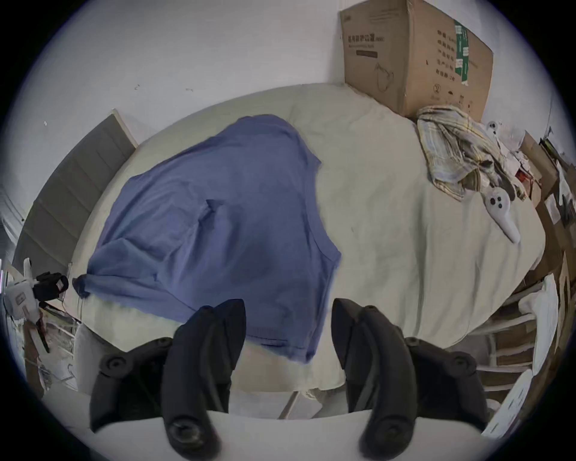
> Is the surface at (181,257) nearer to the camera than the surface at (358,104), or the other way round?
the surface at (181,257)
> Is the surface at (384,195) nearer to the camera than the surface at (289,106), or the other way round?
the surface at (384,195)
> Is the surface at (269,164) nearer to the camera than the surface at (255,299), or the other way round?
the surface at (255,299)
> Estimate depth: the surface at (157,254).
24.4 cm
